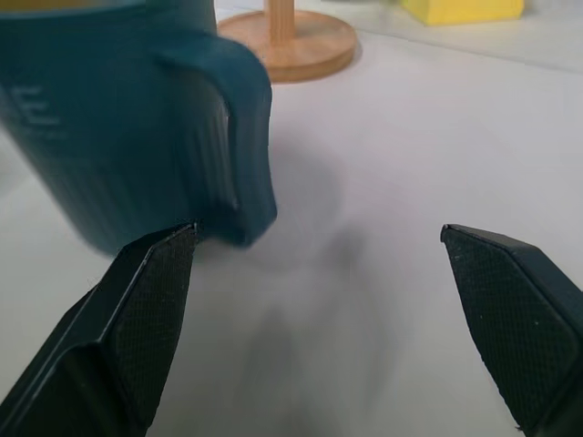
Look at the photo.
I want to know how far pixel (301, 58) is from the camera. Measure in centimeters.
26.0
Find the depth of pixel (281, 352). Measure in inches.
4.6
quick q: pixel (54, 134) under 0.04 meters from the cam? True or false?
false
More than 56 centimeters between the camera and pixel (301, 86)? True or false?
false
